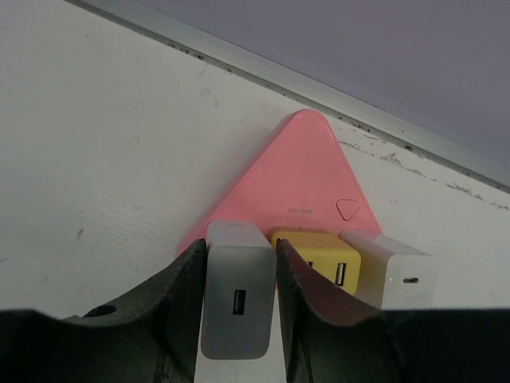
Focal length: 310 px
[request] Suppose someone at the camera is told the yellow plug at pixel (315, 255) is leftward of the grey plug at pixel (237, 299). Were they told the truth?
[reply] no
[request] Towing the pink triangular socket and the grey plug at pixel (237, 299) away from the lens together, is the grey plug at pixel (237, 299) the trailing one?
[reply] yes
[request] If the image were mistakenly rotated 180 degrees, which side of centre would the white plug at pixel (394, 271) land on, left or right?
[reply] left
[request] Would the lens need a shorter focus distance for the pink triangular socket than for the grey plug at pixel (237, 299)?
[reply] no
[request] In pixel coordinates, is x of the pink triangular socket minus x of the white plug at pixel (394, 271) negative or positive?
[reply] negative
